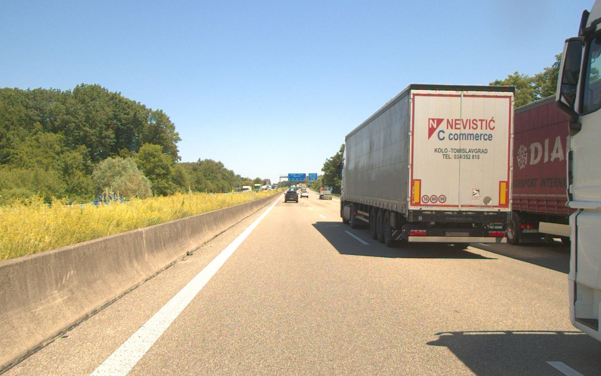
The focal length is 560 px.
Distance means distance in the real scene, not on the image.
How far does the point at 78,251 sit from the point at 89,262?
0.97 feet

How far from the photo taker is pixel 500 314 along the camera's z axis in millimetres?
7371

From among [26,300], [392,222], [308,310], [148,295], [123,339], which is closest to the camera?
[26,300]

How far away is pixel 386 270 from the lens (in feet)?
38.5

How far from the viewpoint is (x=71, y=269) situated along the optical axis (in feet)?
21.9

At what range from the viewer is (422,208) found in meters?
12.2

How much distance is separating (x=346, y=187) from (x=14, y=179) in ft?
226

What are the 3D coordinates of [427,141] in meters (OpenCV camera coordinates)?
(2.77, -0.98, 12.14)

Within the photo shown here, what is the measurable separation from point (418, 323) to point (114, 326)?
3.67 m

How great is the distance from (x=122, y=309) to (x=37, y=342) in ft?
7.05

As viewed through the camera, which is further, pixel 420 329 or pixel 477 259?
pixel 477 259

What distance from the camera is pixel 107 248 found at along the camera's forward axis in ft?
26.4

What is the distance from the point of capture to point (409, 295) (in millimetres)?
8740

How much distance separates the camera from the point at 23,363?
195 inches

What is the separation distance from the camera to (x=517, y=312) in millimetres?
7567

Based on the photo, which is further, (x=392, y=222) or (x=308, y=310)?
(x=392, y=222)

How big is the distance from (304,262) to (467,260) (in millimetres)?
4116

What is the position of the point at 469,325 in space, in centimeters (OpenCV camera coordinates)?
(207, 160, 683)

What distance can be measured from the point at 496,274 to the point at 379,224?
22.5ft

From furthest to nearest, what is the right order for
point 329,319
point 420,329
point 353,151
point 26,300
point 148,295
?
point 353,151
point 148,295
point 329,319
point 420,329
point 26,300

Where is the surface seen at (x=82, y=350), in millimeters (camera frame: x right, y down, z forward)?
(-2162, 1539, 5507)

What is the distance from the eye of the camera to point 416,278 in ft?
34.9

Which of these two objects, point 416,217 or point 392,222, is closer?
point 416,217
